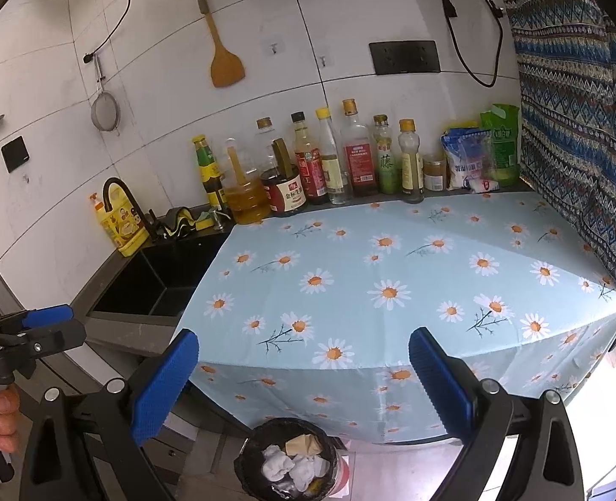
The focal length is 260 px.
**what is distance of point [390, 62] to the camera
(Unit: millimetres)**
About 491 millimetres

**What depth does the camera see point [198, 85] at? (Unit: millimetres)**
About 577 millimetres

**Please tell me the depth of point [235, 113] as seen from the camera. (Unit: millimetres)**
About 625 millimetres

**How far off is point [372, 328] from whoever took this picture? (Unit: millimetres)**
About 347 millimetres

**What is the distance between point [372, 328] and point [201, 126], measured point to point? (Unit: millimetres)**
About 689 millimetres

